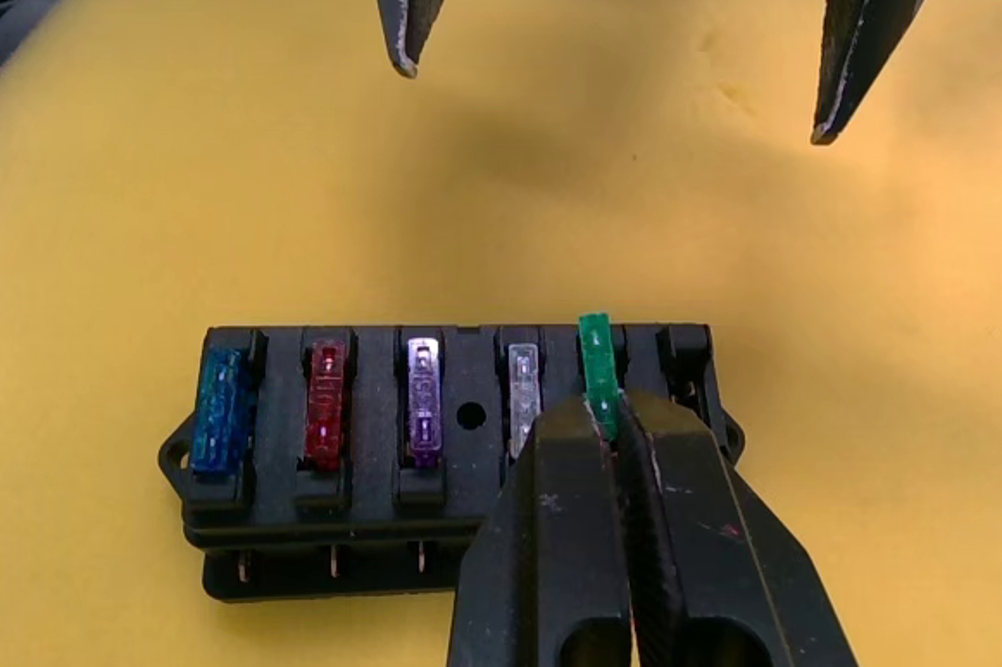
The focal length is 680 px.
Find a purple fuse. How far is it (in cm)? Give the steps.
Location: (425, 400)
Edges: (422, 338), (425, 465)
Apparent span = √((425 - 422)² + (465 - 338)²) = 127 px
Real span ≈ 2.2 cm
Distance from the camera = focal length · real span / apparent span = 680 · 2.2 / 127 = 11.8 cm
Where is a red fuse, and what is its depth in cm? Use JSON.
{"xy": [326, 407], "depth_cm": 10.8}
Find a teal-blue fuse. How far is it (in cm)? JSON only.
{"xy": [219, 411], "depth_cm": 10.8}
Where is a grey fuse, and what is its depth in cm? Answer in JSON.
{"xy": [523, 400], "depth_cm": 11.5}
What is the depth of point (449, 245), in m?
0.16
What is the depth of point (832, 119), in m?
0.11
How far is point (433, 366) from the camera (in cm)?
11.4
